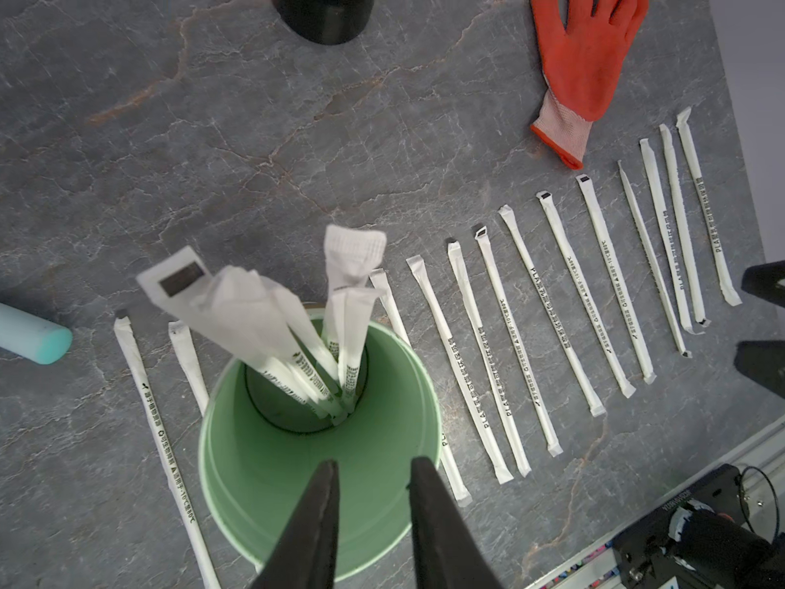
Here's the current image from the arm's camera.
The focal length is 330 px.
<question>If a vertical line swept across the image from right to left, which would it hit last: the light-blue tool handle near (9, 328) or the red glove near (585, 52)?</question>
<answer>the light-blue tool handle</answer>
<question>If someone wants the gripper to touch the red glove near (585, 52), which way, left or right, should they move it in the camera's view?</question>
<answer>right</answer>
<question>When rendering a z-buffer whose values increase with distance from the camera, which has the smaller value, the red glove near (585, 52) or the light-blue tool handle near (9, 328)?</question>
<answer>the light-blue tool handle</answer>
